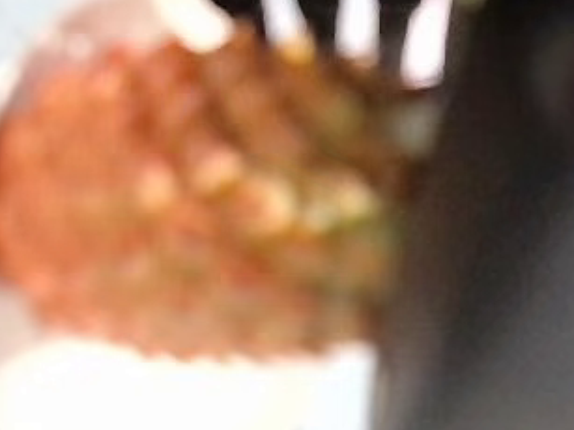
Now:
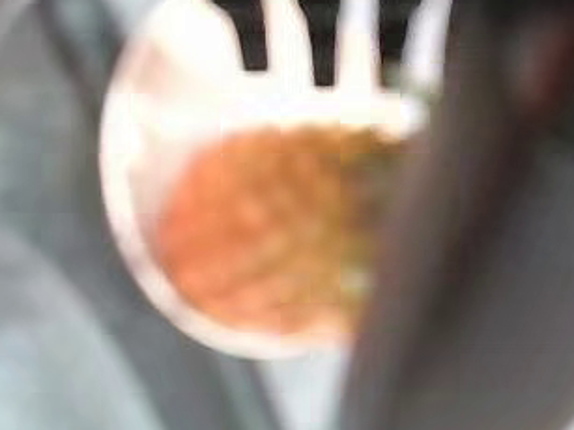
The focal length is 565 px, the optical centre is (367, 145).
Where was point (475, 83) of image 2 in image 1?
on the gripper
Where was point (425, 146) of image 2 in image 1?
moved
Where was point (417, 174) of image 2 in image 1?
moved
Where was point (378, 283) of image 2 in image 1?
moved
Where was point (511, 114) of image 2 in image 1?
on the gripper
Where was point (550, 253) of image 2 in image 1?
on the gripper
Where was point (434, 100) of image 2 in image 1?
moved
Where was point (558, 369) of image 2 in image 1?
on the gripper
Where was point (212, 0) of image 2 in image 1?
on the gripper
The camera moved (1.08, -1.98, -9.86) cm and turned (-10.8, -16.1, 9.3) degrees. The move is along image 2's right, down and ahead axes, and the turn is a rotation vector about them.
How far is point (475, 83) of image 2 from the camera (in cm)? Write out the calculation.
Same point in image 1: it moves with the camera, so can't triangulate
Depth by eye ≈ 6.4 cm
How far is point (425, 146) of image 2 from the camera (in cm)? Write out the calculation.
Same point in image 1: it moved, so can't triangulate
Depth by eye ≈ 7.4 cm
